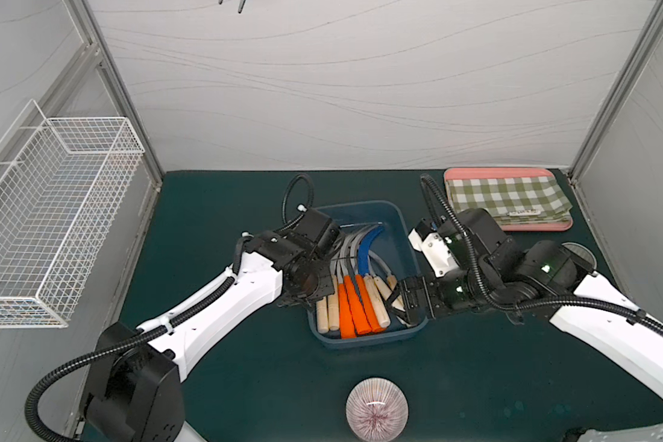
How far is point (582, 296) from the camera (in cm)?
47.1
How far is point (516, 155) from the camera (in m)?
1.231
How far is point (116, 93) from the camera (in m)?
1.026
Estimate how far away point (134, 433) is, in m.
0.434
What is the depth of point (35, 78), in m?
0.789
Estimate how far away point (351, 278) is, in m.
1.009
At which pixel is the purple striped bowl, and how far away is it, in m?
(377, 410), 0.824 m
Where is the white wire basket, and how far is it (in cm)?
(18, 245), 69.2 cm
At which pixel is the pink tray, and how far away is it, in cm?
(452, 175), 124.8 cm
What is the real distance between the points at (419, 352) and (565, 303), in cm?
50.4
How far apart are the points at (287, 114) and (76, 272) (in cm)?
64.3
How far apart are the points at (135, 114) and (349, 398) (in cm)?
83.9
